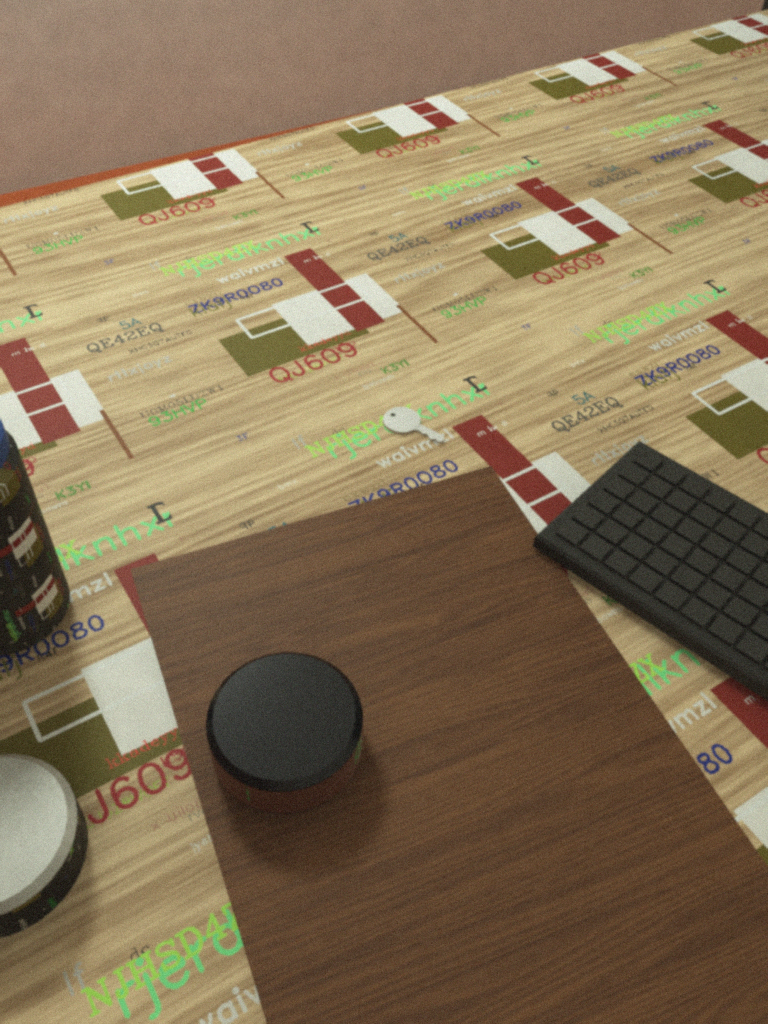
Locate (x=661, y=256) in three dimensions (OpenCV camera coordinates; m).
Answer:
(0.263, -0.242, 0.882)

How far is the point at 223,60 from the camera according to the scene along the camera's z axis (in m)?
2.602

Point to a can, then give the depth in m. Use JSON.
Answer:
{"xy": [285, 732], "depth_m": 0.495}

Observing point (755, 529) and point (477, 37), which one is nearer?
point (755, 529)

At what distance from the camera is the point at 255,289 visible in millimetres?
828

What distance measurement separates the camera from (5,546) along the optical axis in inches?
19.79

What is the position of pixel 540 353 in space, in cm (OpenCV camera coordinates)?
(13.1, -13.2, 77.8)

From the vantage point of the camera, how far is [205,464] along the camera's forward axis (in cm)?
67.9

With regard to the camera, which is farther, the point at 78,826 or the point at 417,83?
the point at 417,83

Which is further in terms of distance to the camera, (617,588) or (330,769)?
(617,588)

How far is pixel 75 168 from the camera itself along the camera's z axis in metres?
2.597

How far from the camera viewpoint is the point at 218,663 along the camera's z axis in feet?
1.851

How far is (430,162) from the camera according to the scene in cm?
99.3

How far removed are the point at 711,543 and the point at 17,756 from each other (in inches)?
17.40

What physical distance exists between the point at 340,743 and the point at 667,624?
0.734ft

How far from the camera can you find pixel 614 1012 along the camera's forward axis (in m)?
0.440

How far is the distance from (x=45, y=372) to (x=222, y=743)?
1.285 ft

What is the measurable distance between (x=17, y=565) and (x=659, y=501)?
0.417 m
